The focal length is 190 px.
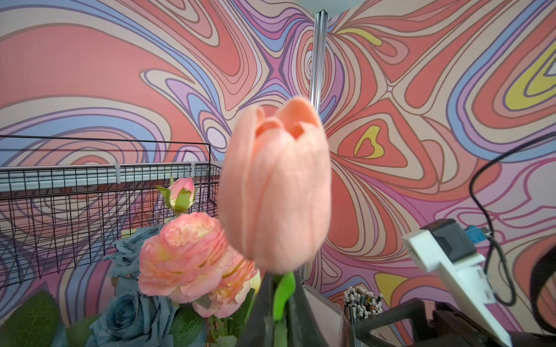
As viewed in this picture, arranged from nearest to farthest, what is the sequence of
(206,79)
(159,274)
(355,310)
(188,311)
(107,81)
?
(159,274) → (188,311) → (107,81) → (355,310) → (206,79)

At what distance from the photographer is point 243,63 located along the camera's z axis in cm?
54.9

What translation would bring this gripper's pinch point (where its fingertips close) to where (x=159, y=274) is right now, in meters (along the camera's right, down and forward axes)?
(-0.092, 0.024, 0.054)

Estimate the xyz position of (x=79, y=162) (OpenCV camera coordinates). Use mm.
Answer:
(-360, -14, 349)

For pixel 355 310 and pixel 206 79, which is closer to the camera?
pixel 355 310

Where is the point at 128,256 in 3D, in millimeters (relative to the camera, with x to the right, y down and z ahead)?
(-160, 85, 205)

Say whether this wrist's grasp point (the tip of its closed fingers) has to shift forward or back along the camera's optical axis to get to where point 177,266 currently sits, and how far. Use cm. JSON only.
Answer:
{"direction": "forward", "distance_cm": 5.5}

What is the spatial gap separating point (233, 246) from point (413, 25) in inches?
26.88

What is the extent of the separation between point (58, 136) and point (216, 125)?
288 millimetres

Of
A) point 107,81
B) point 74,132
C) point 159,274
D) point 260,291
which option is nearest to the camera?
point 260,291

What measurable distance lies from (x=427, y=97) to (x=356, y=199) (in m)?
0.330

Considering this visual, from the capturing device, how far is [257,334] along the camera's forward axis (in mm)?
62

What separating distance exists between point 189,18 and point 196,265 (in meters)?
0.514

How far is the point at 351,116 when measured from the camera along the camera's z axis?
2.117ft

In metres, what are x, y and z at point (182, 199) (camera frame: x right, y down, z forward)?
(-0.092, 0.026, 0.186)

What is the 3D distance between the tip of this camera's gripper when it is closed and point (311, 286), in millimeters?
847

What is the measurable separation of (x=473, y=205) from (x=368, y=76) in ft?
1.369

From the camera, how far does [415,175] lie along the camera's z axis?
20.72 inches

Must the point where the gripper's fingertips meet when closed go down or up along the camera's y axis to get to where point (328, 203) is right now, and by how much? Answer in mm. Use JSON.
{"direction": "up", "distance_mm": 38}

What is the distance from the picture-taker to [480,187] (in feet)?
1.436

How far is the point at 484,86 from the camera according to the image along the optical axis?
0.422 metres

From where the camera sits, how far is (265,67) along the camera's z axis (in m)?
0.598

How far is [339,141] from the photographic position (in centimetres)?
68.4

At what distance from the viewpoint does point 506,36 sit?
39.6 centimetres

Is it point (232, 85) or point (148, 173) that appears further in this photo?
point (232, 85)

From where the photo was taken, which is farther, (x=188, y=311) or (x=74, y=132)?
(x=74, y=132)

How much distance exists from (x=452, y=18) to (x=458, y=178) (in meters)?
0.353
